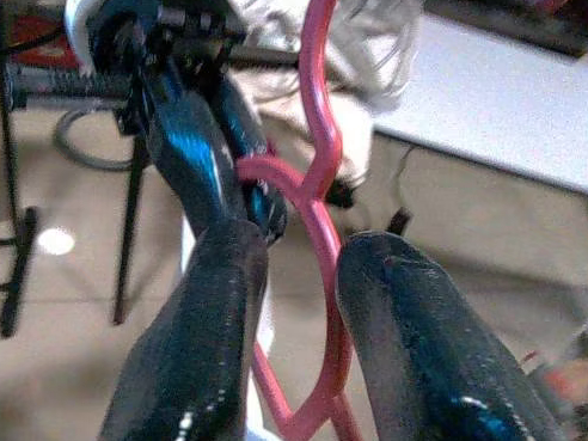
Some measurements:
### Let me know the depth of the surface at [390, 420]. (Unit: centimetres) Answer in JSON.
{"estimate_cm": 7.2}

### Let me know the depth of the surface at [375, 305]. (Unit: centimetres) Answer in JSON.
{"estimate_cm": 8.0}

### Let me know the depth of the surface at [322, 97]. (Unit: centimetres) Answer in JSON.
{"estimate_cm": 10.5}

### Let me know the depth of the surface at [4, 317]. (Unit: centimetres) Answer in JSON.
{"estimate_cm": 99.7}

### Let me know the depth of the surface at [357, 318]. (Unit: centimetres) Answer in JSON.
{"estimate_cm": 9.1}

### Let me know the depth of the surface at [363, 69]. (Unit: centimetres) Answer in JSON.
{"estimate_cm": 73.2}

